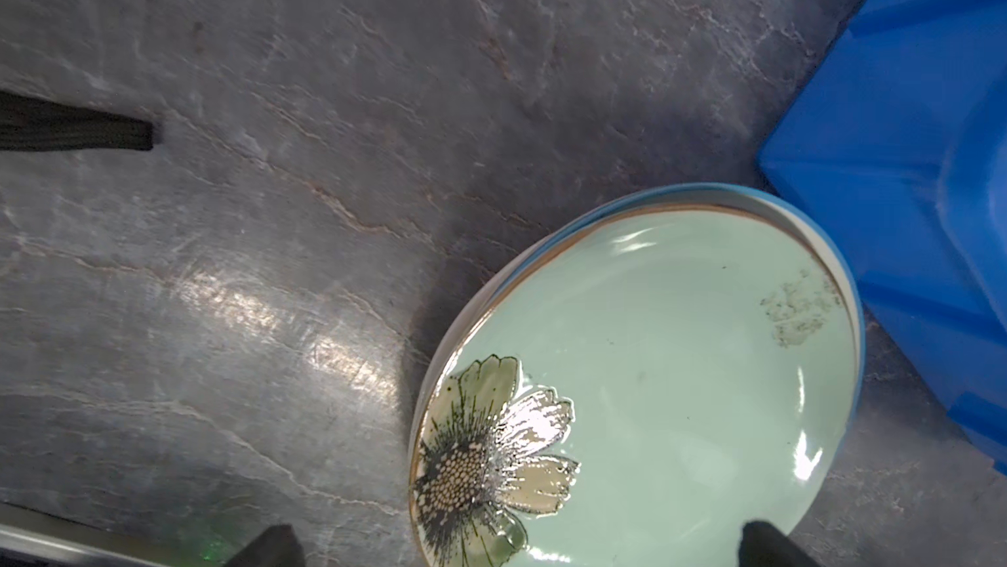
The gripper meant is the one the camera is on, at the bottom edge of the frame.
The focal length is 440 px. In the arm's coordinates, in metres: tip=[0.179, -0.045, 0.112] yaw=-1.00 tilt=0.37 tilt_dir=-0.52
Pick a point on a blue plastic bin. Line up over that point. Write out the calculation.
Blue plastic bin: at (949, 144)
Where the gripper would land: (444, 399)
Gap right in the image ≈ 0.146 m
Gap up in the image ≈ 0.079 m
Image right, in the arm's axes = (cos(yaw), sin(yaw)) = (cos(-1.00), sin(-1.00)) = (0.540, -0.841)
Image up, in the arm's axes = (-sin(yaw), cos(yaw)) = (0.841, 0.540)
Move = gap right × image right + gap up × image up = 0.146 × (0.540, -0.841) + 0.079 × (0.841, 0.540) = (0.145, -0.080) m
Target = tip + move = (0.179, -0.045) + (0.145, -0.080) = (0.324, -0.125) m
Distance to move = √(0.145² + (-0.080)²) = 0.166 m
Already lined up (within 0.02 m)? 0.166 ≥ 0.02, so no
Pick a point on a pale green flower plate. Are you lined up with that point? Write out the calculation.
Pale green flower plate: at (643, 381)
Where the gripper would land: (444, 399)
Gap right in the image ≈ 0.092 m
Gap up in the image ≈ -0.015 m (measured parallel to the ground, though from here the point appears above the landing spot)
Image right, in the arm's axes = (cos(yaw), sin(yaw)) = (cos(-1.00), sin(-1.00)) = (0.540, -0.841)
Image up, in the arm's axes = (-sin(yaw), cos(yaw)) = (0.841, 0.540)
Move = gap right × image right + gap up × image up = 0.092 × (0.540, -0.841) + (-0.015) × (0.841, 0.540) = (0.037, -0.085) m
Target = tip + move = (0.179, -0.045) + (0.037, -0.085) = (0.216, -0.130) m
Distance to move = √(0.037² + (-0.085)²) = 0.093 m
Lined up (within 0.02 m)? 0.093 ≥ 0.02, so no
